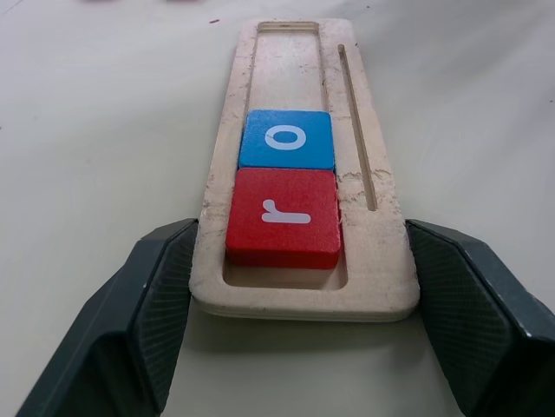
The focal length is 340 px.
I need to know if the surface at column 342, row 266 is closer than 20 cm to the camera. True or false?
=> true
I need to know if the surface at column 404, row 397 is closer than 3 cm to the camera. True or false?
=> false
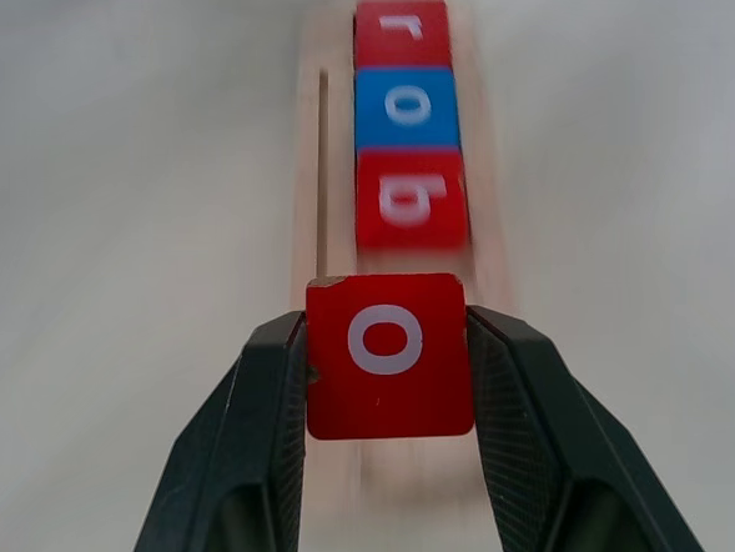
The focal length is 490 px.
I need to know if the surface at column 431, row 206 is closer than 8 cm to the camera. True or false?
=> false
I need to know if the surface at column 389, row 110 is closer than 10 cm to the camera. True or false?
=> false
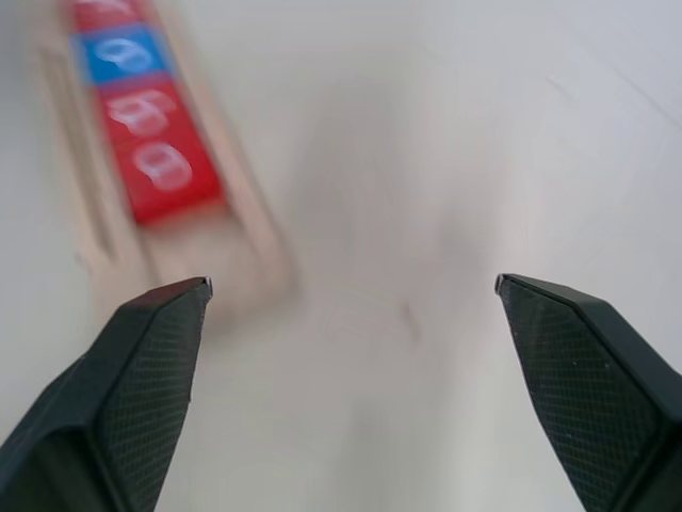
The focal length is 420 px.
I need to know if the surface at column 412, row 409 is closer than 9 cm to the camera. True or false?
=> false
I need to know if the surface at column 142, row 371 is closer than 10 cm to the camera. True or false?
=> true
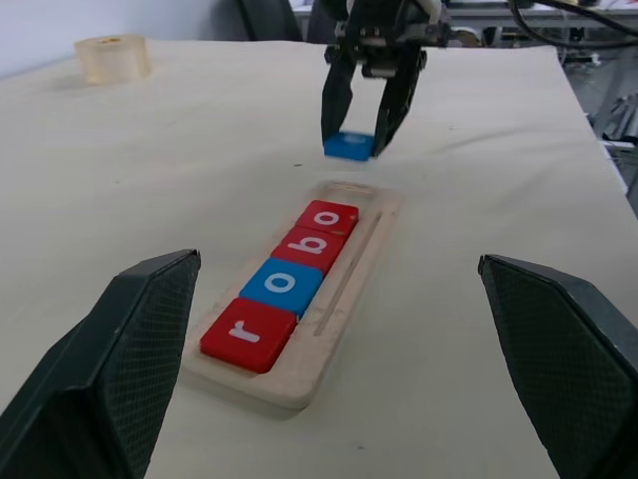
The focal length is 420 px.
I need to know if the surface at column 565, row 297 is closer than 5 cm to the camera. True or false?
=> false
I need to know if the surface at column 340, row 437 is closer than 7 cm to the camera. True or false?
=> false
